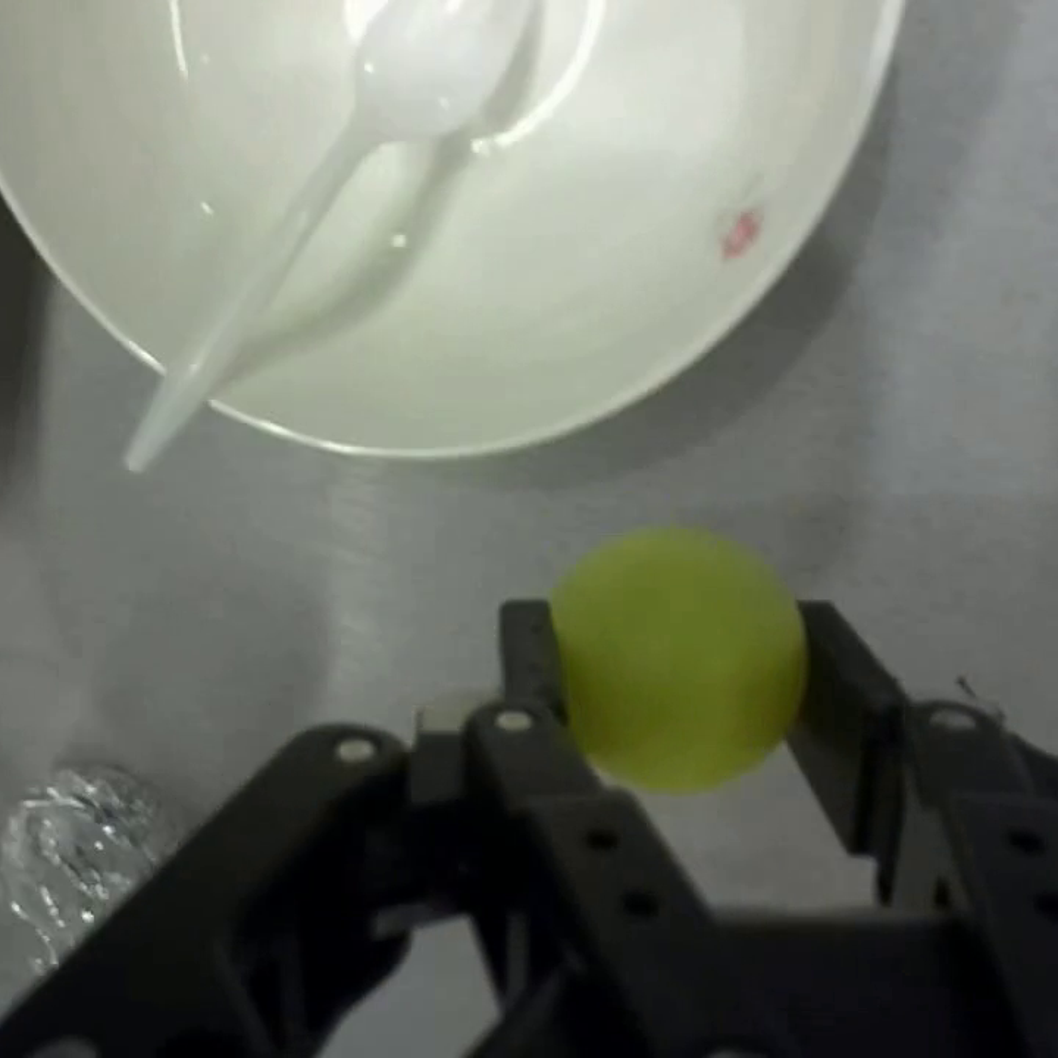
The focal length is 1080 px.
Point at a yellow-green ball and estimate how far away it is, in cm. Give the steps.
Location: (676, 619)
Edges: (664, 529), (703, 787)
Span in the image = √((703 − 664)² + (787 − 529)²) = 261 px
Real span ≈ 3.9 cm
Depth = focal length × real span ÷ span in the image = 1080 × 3.9 ÷ 261 = 16.1 cm
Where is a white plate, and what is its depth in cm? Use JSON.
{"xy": [534, 266], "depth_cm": 24.8}
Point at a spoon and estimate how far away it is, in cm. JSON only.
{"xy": [435, 53], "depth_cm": 23.3}
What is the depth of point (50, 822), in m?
0.363
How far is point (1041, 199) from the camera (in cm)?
23.5
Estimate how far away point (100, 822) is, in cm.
36.9
